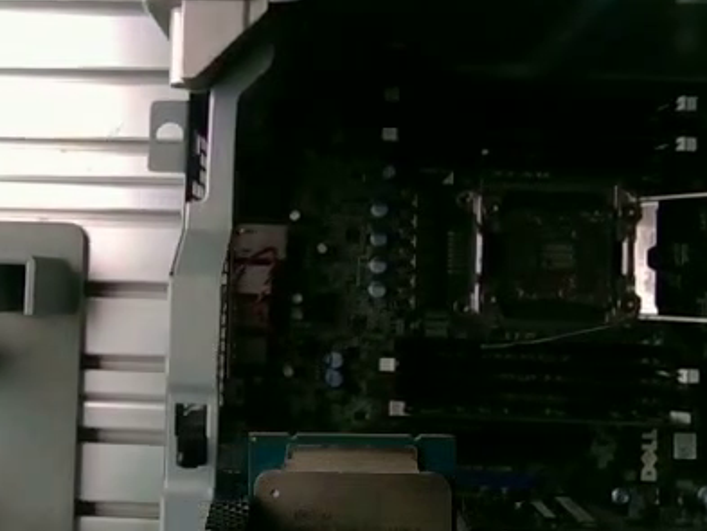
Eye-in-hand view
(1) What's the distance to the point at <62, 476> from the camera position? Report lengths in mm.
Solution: 376 mm
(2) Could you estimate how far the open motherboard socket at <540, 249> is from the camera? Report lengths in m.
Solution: 0.372 m
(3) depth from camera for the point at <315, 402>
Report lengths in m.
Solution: 0.367 m
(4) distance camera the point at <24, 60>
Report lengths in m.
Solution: 0.388 m
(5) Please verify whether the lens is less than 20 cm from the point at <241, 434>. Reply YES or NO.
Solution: NO
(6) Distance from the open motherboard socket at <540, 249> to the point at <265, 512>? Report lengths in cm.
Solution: 25.5 cm
